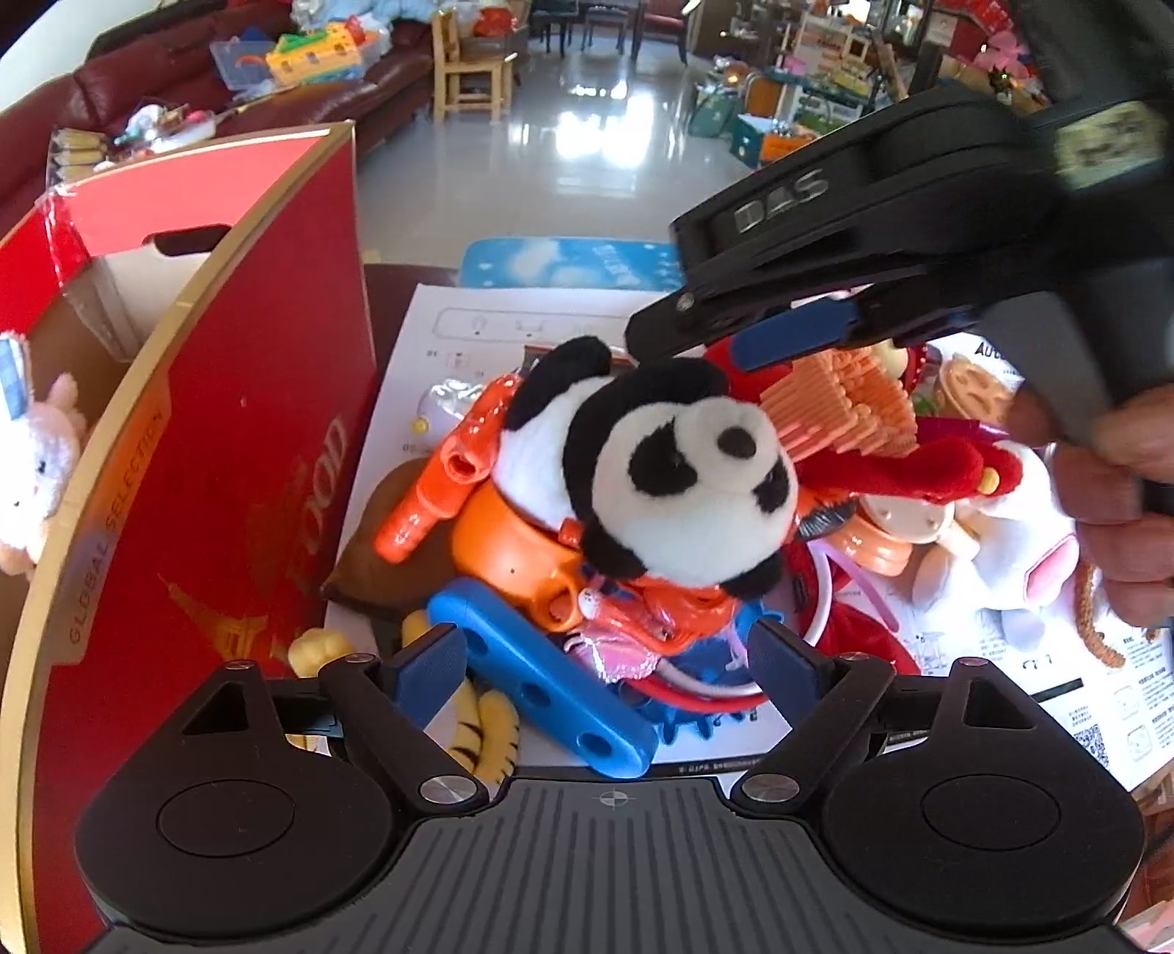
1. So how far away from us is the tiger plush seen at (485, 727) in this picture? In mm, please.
roughly 237 millimetres
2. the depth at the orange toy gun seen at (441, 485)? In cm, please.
roughly 24.7 centimetres
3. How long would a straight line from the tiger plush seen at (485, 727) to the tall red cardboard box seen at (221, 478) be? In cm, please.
roughly 16.0 centimetres
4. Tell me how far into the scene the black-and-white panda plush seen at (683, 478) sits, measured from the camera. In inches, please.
roughly 6.8 inches
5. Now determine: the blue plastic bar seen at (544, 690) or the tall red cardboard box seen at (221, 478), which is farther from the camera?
the blue plastic bar
